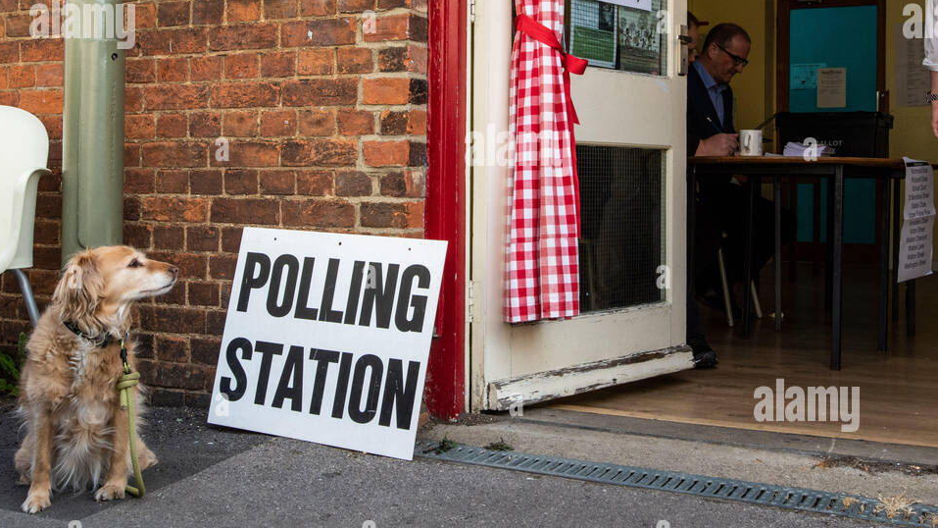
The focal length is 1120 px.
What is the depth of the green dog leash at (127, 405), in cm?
274.8
